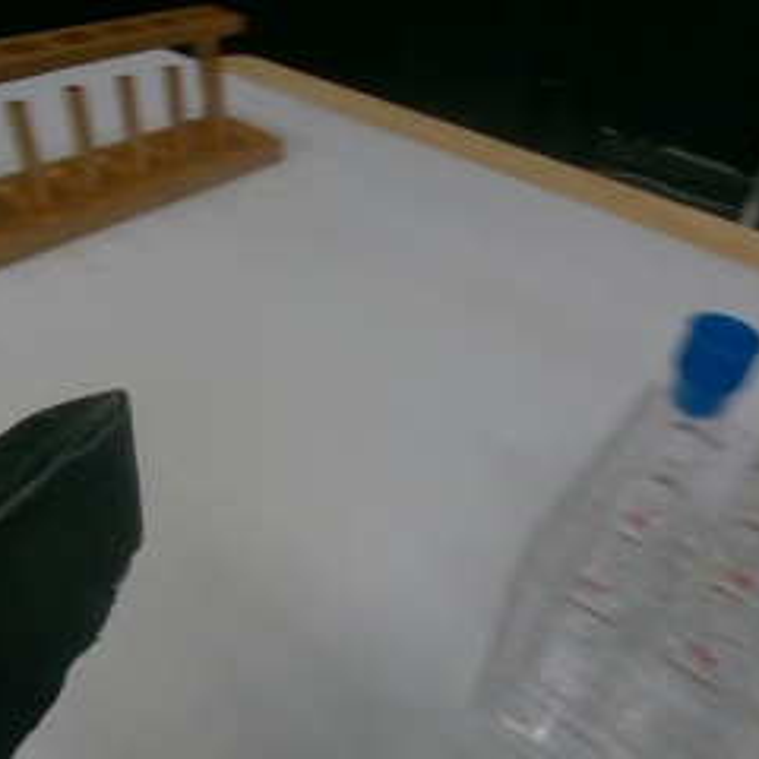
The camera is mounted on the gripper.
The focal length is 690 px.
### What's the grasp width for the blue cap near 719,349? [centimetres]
1.3 cm

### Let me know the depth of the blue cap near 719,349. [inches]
5.5 in

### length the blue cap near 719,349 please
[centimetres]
2.2 cm

